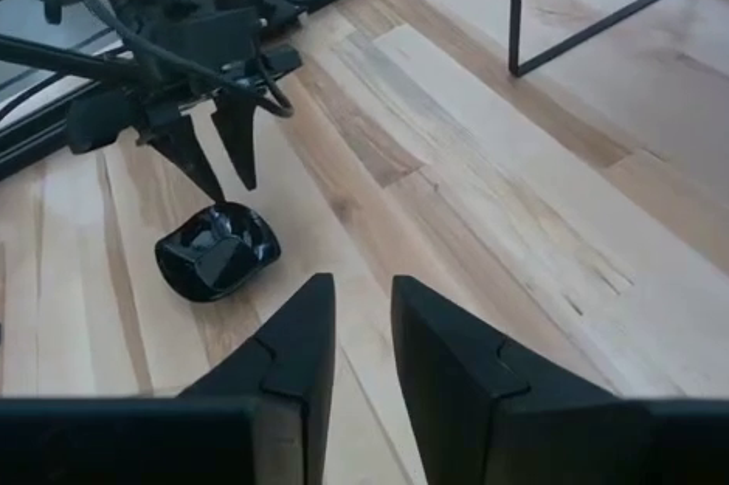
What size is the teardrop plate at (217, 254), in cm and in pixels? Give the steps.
Real span ≈ 8.4 cm
Edges: (169, 285), (261, 218)
Span in pixels = sqrt((261 - 169)^2 + (285 - 218)^2) = 114 px
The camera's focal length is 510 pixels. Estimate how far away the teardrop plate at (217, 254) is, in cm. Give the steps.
Depth = focal length * real span / span in pixels = 510 * 8.4 / 114 = 37.6 cm
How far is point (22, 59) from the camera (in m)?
0.487
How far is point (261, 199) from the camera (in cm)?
43.9
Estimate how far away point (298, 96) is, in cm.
50.9
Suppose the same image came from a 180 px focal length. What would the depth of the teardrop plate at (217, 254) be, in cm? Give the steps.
Depth = focal length * real span / span in pixels = 180 * 8.4 / 114 = 13.3 cm
